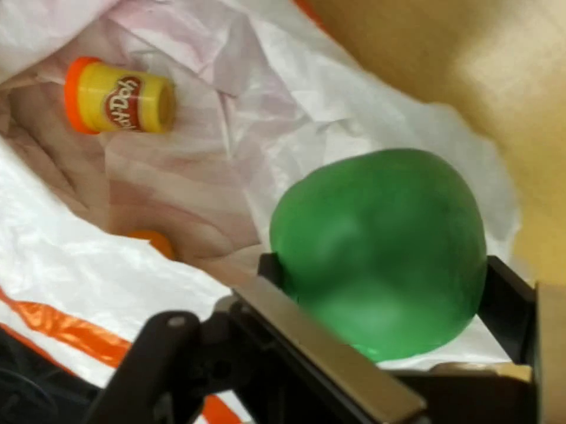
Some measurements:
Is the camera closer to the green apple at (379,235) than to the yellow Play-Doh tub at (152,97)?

yes

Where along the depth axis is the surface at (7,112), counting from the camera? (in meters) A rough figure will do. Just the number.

0.34

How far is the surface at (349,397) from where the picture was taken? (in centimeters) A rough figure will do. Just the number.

8

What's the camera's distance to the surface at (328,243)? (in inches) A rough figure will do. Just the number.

5

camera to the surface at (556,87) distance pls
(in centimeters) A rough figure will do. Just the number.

24

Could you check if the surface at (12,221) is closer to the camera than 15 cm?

no

